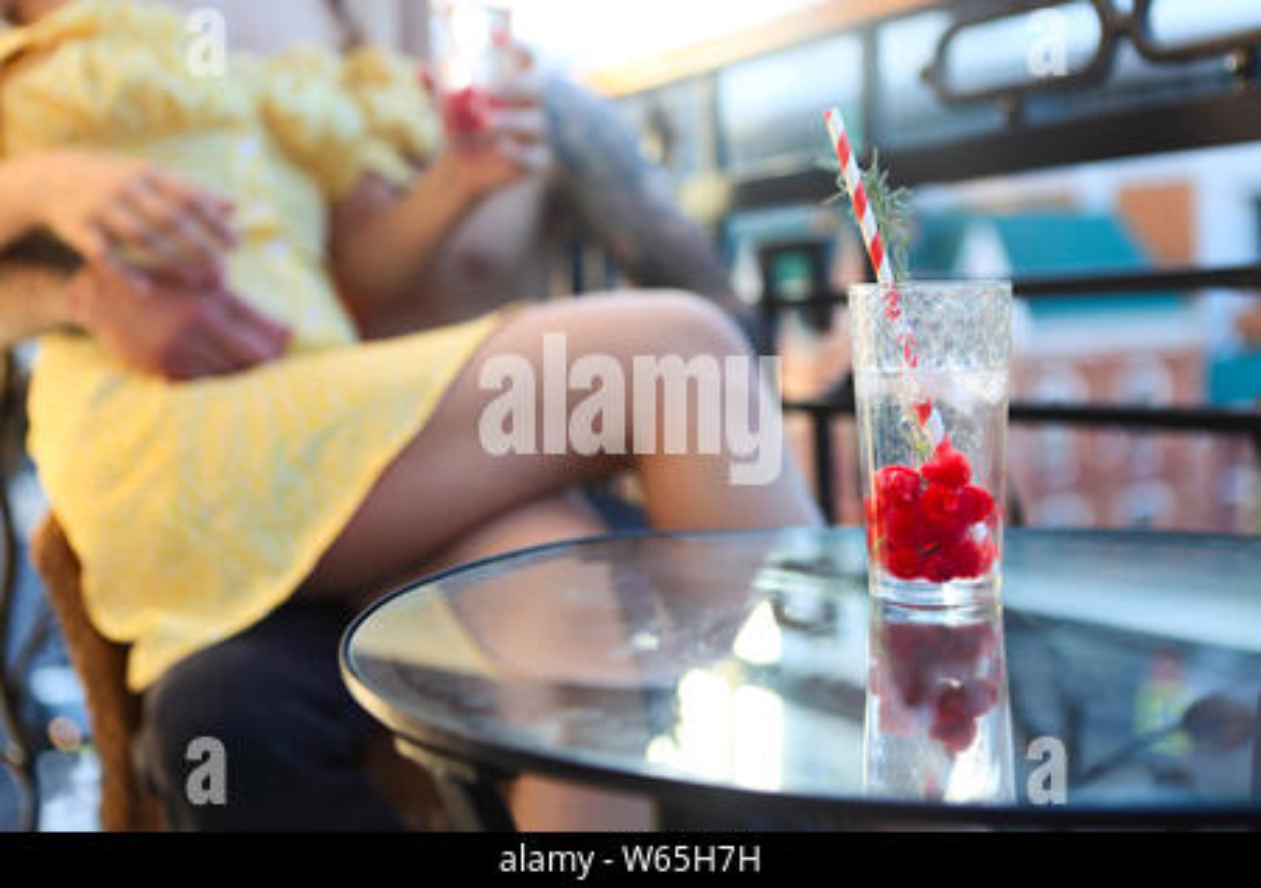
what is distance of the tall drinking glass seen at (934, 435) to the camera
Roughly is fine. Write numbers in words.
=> eight hundred fourteen millimetres
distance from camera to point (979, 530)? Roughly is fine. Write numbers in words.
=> eight hundred sixteen millimetres
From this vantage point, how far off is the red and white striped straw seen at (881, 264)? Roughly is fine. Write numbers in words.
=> eight hundred twenty-five millimetres
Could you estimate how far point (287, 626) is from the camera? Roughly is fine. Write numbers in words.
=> one thousand sixty-seven millimetres
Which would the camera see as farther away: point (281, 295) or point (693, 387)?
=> point (281, 295)
